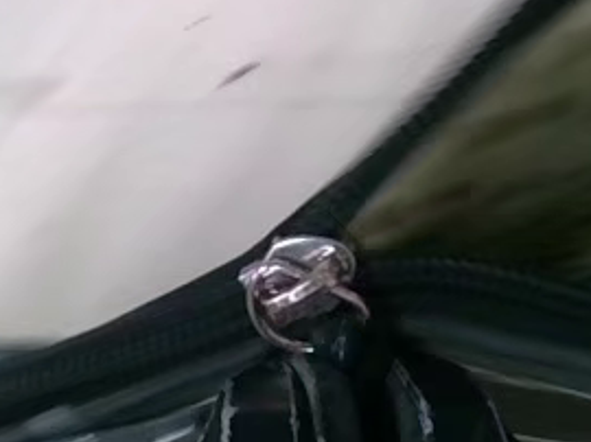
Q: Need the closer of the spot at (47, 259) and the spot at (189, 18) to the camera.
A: the spot at (47, 259)
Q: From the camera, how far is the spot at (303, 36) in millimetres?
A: 320 mm
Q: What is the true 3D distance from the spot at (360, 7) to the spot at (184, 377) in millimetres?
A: 240 mm
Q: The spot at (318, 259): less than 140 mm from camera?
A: yep
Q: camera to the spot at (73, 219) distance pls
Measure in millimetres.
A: 323 mm
